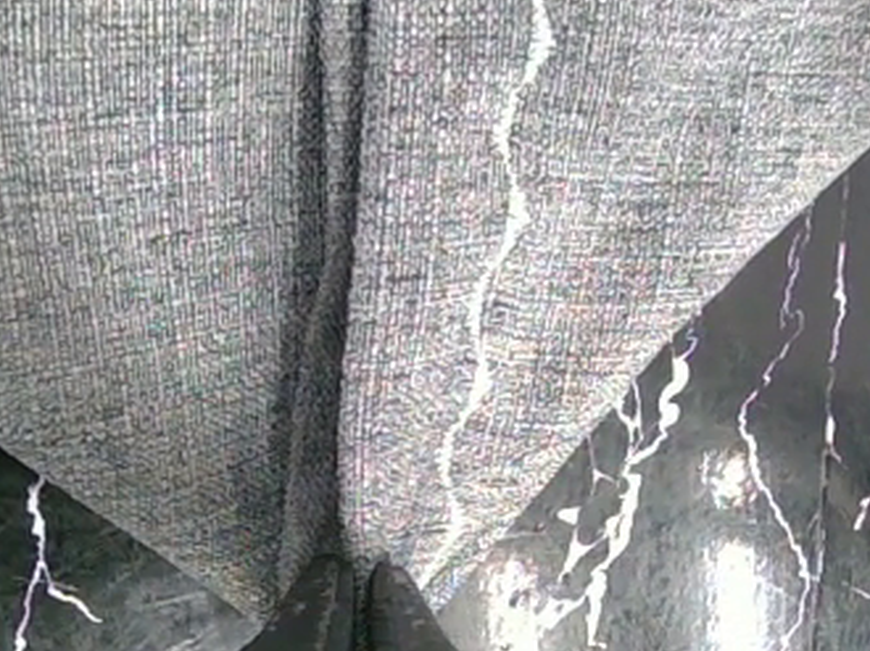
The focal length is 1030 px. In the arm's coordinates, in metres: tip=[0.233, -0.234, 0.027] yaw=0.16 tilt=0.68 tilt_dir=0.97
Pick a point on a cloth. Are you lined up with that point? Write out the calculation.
Cloth: pixel (275, 162)
Going straight down, the gripper lands at: (367, 588)
Error right in the image ~ -0.009 m
Error up in the image ~ 0.059 m
Image right, in the arm's axes = (cos(yaw), sin(yaw)) = (cos(0.16), sin(0.16)) = (0.987, 0.159)
Image up, in the arm's axes = (-sin(yaw), cos(yaw)) = (-0.159, 0.987)
Move = error right * image right + error up * image up = -0.009 * (0.987, 0.159) + 0.059 * (-0.159, 0.987) = (-0.018, 0.057) m
Goal = tip + move = (0.233, -0.234) + (-0.018, 0.057) = (0.215, -0.177) m
Length of the move = sqrt((-0.018)**2 + 0.057**2) = 0.060 m
Lined up (within 0.02 m)? 0.060 >= 0.02, so no
